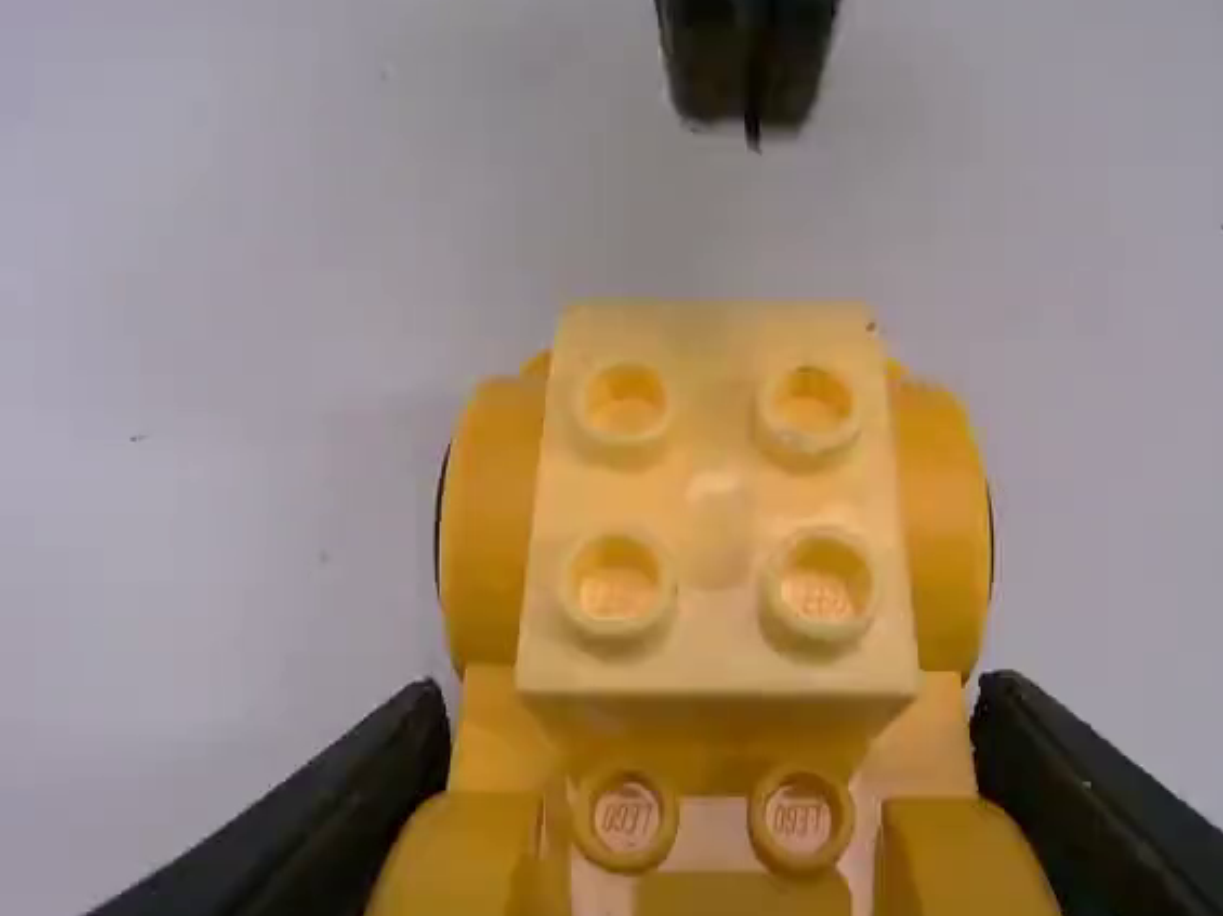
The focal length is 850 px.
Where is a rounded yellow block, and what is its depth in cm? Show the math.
Location: (944, 507)
Opposite edges: (931, 385), (963, 673)
Apparent span = √((963 − 931)² + (673 − 385)²) = 290 px
Real span ≈ 3.0 cm
Depth = focal length × real span ÷ apparent span = 850 × 3.0 ÷ 290 = 8.8 cm
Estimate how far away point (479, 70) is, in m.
0.17
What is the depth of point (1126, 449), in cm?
12.4
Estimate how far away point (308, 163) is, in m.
0.15
